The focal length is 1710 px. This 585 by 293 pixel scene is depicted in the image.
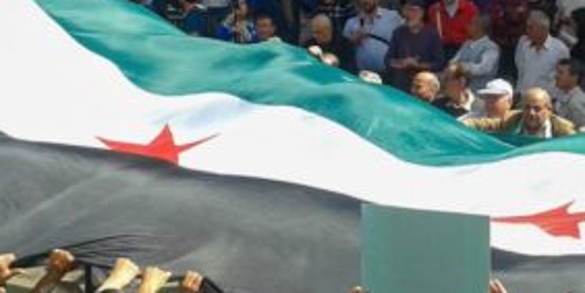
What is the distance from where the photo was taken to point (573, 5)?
13603mm

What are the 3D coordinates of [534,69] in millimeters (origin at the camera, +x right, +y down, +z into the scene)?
(1622, -516, 11379)

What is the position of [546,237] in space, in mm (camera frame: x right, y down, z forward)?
(912, 329, 6084)

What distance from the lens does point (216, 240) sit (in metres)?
6.51

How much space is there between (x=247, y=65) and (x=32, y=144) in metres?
1.41

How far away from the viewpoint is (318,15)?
13.4 m

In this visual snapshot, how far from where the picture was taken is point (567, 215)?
20.5 feet

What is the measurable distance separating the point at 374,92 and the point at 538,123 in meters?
0.99

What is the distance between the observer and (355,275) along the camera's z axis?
6.05m

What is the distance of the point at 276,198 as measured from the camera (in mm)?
6845

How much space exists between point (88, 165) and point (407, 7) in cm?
509

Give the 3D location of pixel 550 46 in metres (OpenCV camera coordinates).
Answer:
(1.73, -0.67, 11.38)

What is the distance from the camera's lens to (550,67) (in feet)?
37.1

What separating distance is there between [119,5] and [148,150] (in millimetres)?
2927

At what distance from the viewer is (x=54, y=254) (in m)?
6.58

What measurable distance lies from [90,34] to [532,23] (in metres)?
3.18

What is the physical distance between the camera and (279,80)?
28.0 feet
